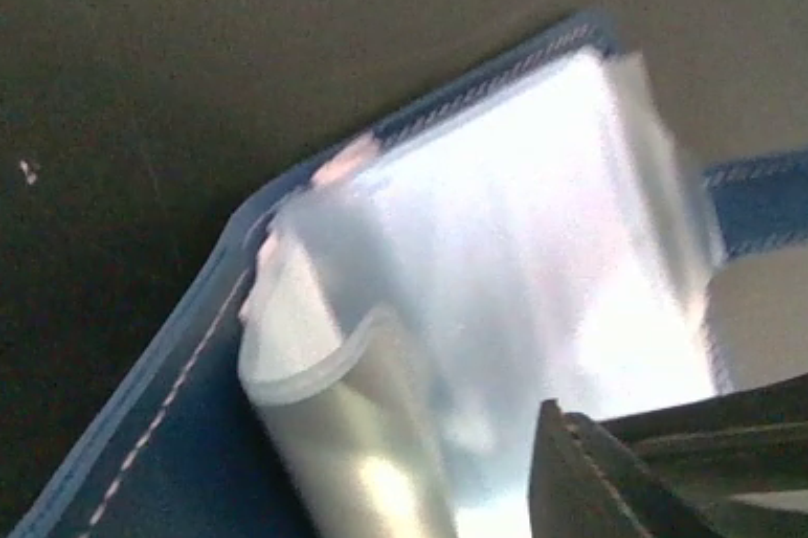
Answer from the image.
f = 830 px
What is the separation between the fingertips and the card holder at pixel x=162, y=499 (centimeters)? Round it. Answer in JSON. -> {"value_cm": 2}
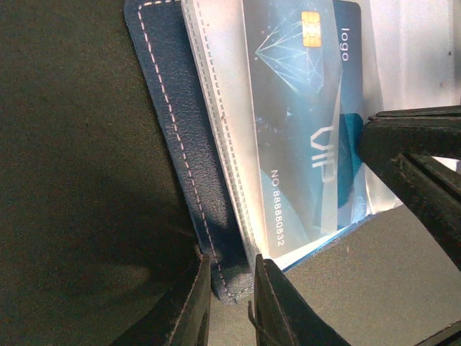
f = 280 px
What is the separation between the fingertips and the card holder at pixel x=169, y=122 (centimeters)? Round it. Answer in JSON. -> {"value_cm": 5}
